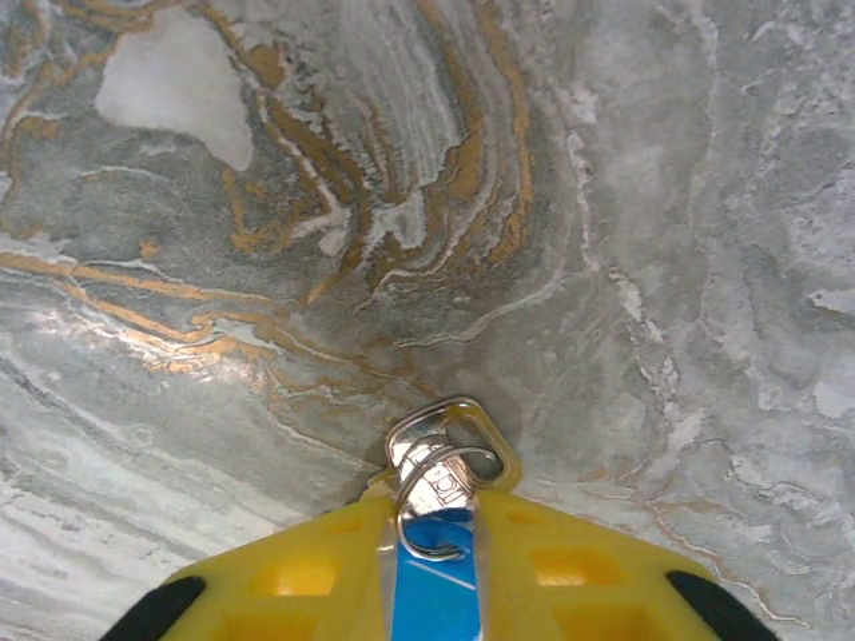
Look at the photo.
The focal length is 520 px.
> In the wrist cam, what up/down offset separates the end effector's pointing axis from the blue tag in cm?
2.0 centimetres down relative to the gripper axis.
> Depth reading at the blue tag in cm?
The blue tag sits about 10.2 centimetres away.
